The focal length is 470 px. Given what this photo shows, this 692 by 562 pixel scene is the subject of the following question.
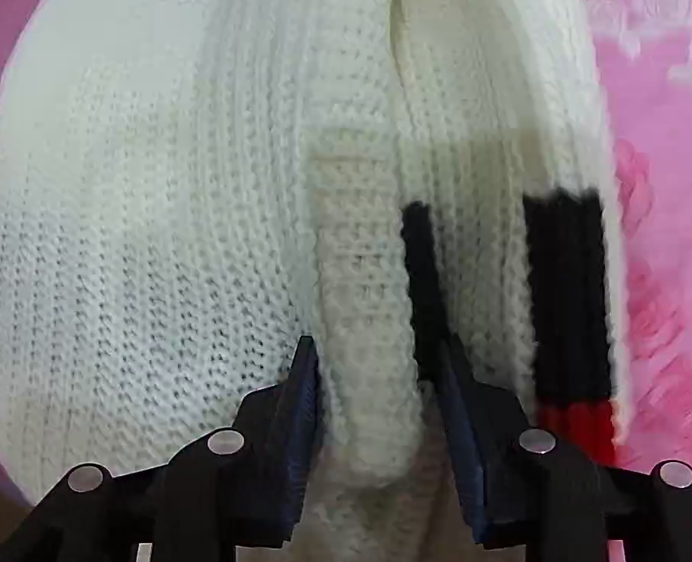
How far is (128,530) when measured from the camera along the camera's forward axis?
6.8cm

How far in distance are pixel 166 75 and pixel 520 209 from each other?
0.396ft

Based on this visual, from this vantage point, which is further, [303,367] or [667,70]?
[667,70]

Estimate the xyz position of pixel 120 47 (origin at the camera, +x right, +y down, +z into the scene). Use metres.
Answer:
(-0.089, -0.087, 0.151)

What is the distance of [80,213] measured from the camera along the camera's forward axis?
0.444ft

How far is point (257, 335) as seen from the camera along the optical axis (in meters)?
0.120

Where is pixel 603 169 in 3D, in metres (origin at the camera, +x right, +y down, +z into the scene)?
(0.062, -0.026, 0.100)

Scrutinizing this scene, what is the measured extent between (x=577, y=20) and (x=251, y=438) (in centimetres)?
13.5

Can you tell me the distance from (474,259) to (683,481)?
0.069m

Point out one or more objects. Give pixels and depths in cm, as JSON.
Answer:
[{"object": "white ribbed knit sweater", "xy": [191, 184], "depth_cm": 12.9}]

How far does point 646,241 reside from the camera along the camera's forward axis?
131 mm

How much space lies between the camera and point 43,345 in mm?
129

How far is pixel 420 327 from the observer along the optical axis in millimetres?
114

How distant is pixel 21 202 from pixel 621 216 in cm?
20.5

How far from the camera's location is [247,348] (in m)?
0.121

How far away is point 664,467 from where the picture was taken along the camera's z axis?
2.57 inches

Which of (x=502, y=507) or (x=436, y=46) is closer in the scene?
(x=502, y=507)

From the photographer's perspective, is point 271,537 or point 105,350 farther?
point 105,350
